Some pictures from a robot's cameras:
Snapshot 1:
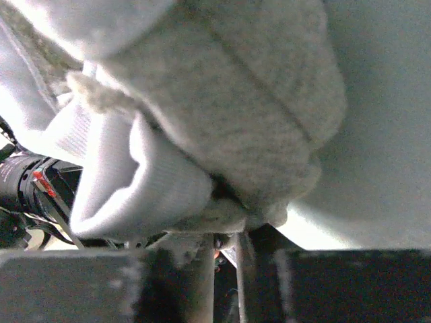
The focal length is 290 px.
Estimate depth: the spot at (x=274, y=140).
75 mm
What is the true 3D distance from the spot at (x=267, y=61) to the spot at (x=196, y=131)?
24 mm
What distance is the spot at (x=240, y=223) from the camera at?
95 mm
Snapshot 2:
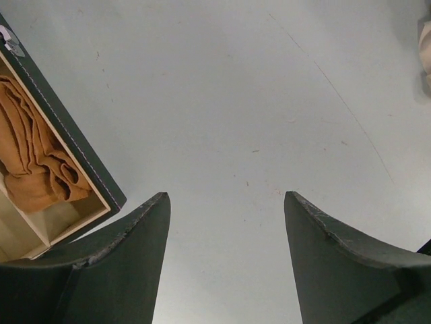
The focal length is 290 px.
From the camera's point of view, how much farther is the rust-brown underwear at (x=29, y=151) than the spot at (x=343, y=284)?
169 mm
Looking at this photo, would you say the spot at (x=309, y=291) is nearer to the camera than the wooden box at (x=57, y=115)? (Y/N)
Y
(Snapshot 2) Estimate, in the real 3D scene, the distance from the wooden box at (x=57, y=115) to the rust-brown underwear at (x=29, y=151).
37 mm
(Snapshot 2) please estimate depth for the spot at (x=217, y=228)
325 mm
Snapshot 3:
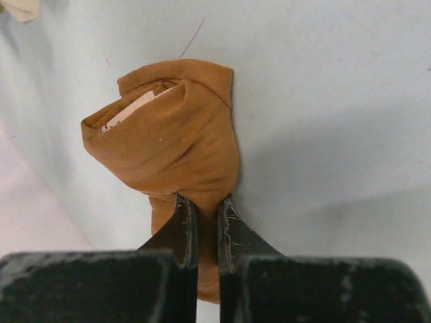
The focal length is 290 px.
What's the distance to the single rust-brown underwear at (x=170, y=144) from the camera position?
121 mm
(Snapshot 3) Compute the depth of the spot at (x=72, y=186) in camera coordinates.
403 mm
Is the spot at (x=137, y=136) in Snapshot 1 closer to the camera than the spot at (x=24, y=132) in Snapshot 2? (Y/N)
Y
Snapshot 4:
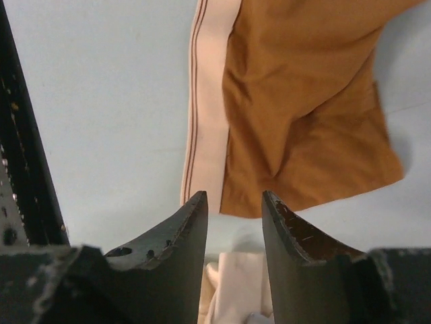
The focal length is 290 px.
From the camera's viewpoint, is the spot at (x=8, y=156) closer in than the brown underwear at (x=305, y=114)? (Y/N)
N
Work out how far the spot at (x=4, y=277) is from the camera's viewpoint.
34 mm
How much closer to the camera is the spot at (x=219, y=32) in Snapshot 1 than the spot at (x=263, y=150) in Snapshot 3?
58 mm
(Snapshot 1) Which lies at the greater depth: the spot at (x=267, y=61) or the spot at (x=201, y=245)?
the spot at (x=201, y=245)
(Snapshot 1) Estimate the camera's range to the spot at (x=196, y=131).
73 mm
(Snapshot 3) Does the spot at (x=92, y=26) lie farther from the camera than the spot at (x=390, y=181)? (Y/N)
Y
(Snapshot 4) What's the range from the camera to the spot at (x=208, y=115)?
250 mm
